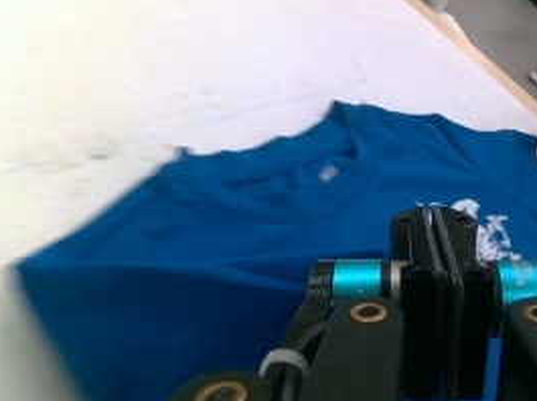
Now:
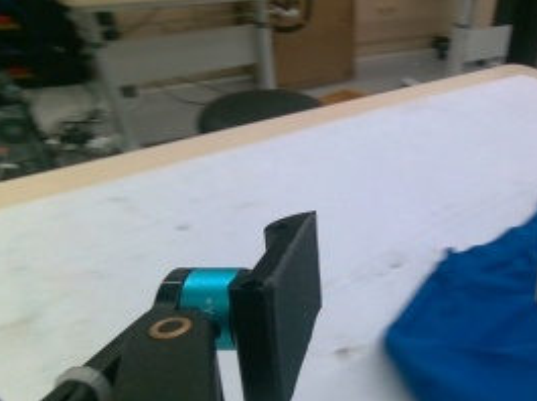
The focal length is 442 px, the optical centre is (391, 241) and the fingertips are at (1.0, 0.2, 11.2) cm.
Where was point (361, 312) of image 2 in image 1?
[14, 219]
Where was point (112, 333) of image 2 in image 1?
out of view
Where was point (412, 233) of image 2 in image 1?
[142, 117]
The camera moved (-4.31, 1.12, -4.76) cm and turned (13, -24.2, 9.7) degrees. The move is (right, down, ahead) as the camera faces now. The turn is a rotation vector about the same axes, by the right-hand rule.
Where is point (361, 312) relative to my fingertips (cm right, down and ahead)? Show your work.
Same point in image 1: (14, 219)
Lens distortion: small
With the camera's turn undone = (14, 219) rotated by (-13, 24.2, -9.7) degrees = (265, 353)
Shift in x = 265 - 361 = -96 px
Pixels from centre = 265 - 391 = -126 px
Depth = (focal length × move right - pixels from centre × move ahead) / shift = (442 × (-4.31) - (-126) × (-4.76)) / (-96) = (-1905.02 - 599.76) / (-96) = -2504.78 / (-96) = 26.1 cm
Right of the camera = (x - centre x) × depth / focal length = (361 - 391) × 26.1 / 442 = -1.8 cm
Down from the camera = (y - centre y) × depth / focal length = (312 - 241) × 26.1 / 442 = 4.2 cm
From the fingertips = (right, down, depth) - fingertips = (-1.8, 4.2, 26.1) - (1.0, 0.2, 11.2) = (-2.8, 4.0, 14.9) cm
Would the fingertips close on that exact spot? no
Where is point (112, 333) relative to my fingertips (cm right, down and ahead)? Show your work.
Same point in image 1: out of view, so can't triangulate
Depth by eye ≈ 23.1 cm
Right of the camera ≈ -14.8 cm
Down from the camera ≈ 4.9 cm
From the fingertips = (right, down, depth) - fingertips = (-14.8, 4.9, 23.1) - (1.0, 0.2, 11.2) = (-15.8, 4.7, 11.9) cm
Would the fingertips close on that exact spot? no
